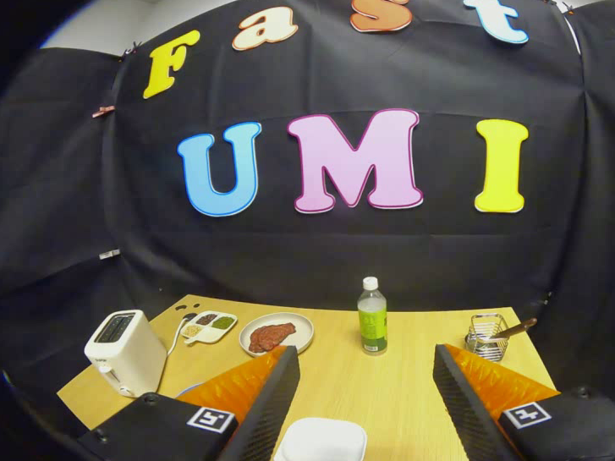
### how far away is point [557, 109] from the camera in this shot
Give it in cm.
The range from the camera to point [557, 109] is 52.3 cm.

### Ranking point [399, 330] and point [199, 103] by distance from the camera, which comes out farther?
Of point [399, 330] and point [199, 103], the more remote from the camera is point [199, 103].

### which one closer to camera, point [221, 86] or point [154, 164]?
Between point [221, 86] and point [154, 164], the one more in the foreground is point [221, 86].

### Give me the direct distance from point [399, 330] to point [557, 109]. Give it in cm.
The direct distance between point [399, 330] and point [557, 109] works out to 93.9 cm.

